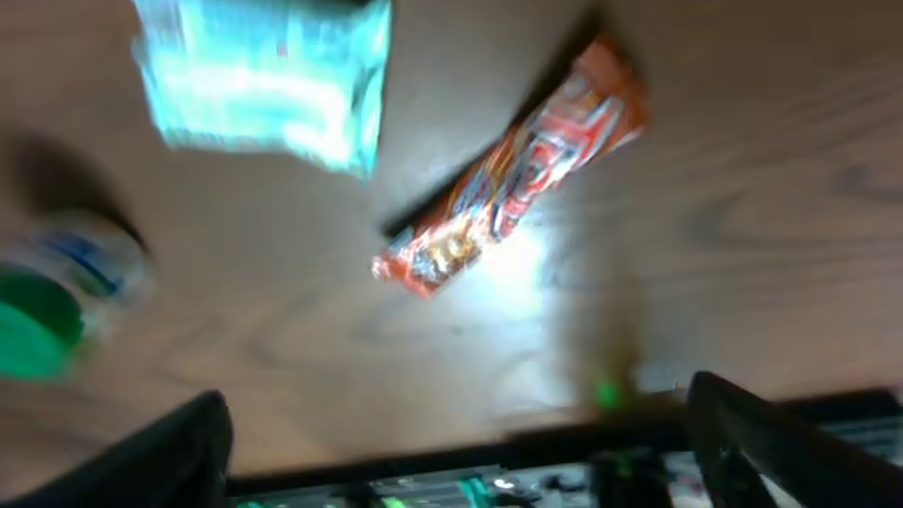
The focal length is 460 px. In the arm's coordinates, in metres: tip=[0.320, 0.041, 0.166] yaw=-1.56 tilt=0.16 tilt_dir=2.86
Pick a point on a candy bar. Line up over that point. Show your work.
Candy bar: pixel (515, 170)
Spot straight below the gripper: (465, 133)
Offset right in the image ≈ 0.026 m
Offset up in the image ≈ -0.010 m
Image right, in the arm's axes = (cos(yaw), sin(yaw)) = (cos(-1.56), sin(-1.56)) = (0.011, -1.000)
Image up, in the arm's axes = (-sin(yaw), cos(yaw)) = (1.000, 0.011)
Move = offset right × image right + offset up × image up = 0.026 × (0.011, -1.000) + (-0.010) × (1.000, 0.011) = (-0.010, -0.026) m
New position = tip + move = (0.320, 0.041) + (-0.010, -0.026) = (0.310, 0.015) m
Distance to move = √((-0.010)² + (-0.026)²) = 0.028 m
Lined up before moving (within 0.02 m)? 0.028 ≥ 0.02, so no
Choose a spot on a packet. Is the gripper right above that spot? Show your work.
Packet: pixel (270, 76)
Spot straight below the gripper: (465, 133)
Offset right in the image ≈ -0.089 m
Offset up in the image ≈ 0.035 m
Image right, in the arm's axes = (cos(yaw), sin(yaw)) = (cos(-1.56), sin(-1.56)) = (0.011, -1.000)
Image up, in the arm's axes = (-sin(yaw), cos(yaw)) = (1.000, 0.011)
Move = offset right × image right + offset up × image up = -0.089 × (0.011, -1.000) + 0.035 × (1.000, 0.011) = (0.034, 0.089) m
New position = tip + move = (0.320, 0.041) + (0.034, 0.089) = (0.354, 0.130) m
Distance to move = √(0.034² + 0.089²) = 0.095 m
Lined up (within 0.02 m)? 0.095 ≥ 0.02, so no
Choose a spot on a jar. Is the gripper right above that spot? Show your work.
Jar: pixel (35, 318)
Spot straight below the gripper: (465, 133)
Offset right in the image ≈ -0.220 m
Offset up in the image ≈ -0.076 m
Image right, in the arm's axes = (cos(yaw), sin(yaw)) = (cos(-1.56), sin(-1.56)) = (0.011, -1.000)
Image up, in the arm's axes = (-sin(yaw), cos(yaw)) = (1.000, 0.011)
Move = offset right × image right + offset up × image up = -0.220 × (0.011, -1.000) + (-0.076) × (1.000, 0.011) = (-0.078, 0.219) m
New position = tip + move = (0.320, 0.041) + (-0.078, 0.219) = (0.242, 0.260) m
Distance to move = √((-0.078)² + 0.219²) = 0.232 m
Lined up (within 0.02 m)? 0.232 ≥ 0.02, so no
